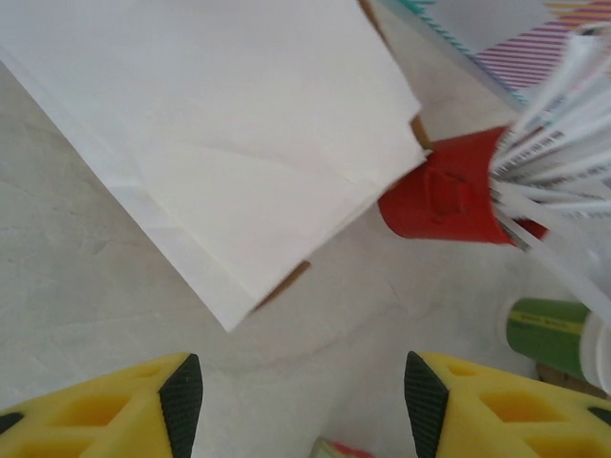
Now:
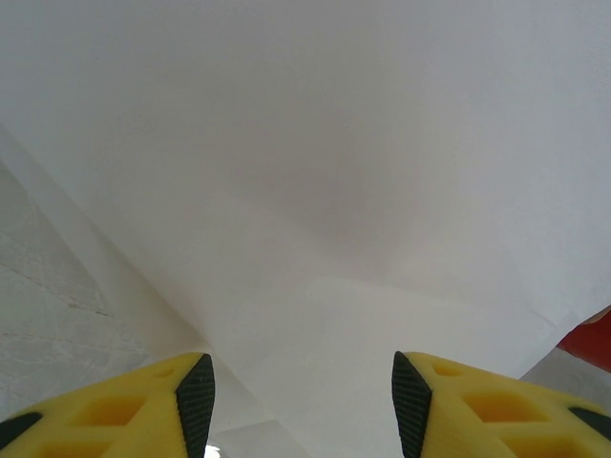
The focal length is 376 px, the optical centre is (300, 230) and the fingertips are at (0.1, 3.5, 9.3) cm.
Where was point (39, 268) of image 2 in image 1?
[32, 184]
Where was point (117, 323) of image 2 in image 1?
[84, 220]
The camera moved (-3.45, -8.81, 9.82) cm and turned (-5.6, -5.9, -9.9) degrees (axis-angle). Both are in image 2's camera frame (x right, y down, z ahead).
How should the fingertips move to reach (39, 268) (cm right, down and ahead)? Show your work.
In image 1: (32, 184)
Lens distortion: small
Corrected for the turn = (32, 184) rotated by (5.6, 5.9, 9.9) degrees = (96, 110)
Parallax in y = 110 − 268 = -158 px
Pixels from centre = 110 − 230 = -120 px
Depth = (focal length × move down − pixels from centre × move ahead) / parallax = (376 × (-8.81) − (-120) × 9.82) / (-158) = (-3312.56 − (-1178.4)) / (-158) = -2134.16 / (-158) = 13.5 cm
Right of the camera = (x − centre x) × depth / focal length = (39 − 300) × 13.5 / 376 = -9.4 cm
Down from the camera = (y − centre y) × depth / focal length = (268 − 230) × 13.5 / 376 = 1.4 cm
Offset = (right, down, depth) − fingertips = (-9.4, 1.4, 13.5) − (0.1, 3.5, 9.3) = (-9.5, -2.1, 4.2) cm
Between the fingers? no
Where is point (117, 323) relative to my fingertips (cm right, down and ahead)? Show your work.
In image 1: (84, 220)
Lens distortion: small
Corrected for the turn = (84, 220) rotated by (5.6, 5.9, 9.9) degrees = (138, 152)
Parallax in y = 152 − 323 = -171 px
Pixels from centre = 152 − 230 = -78 px
Depth = (focal length × move down − pixels from centre × move ahead) / parallax = (376 × (-8.81) − (-78) × 9.82) / (-171) = (-3312.56 − (-765.96)) / (-171) = -2546.6 / (-171) = 14.9 cm
Right of the camera = (x − centre x) × depth / focal length = (117 − 300) × 14.9 / 376 = -7.3 cm
Down from the camera = (y − centre y) × depth / focal length = (323 − 230) × 14.9 / 376 = 3.7 cm
Offset = (right, down, depth) − fingertips = (-7.3, 3.7, 14.9) − (0.1, 3.5, 9.3) = (-7.4, 0.2, 5.6) cm
Between the fingers? no
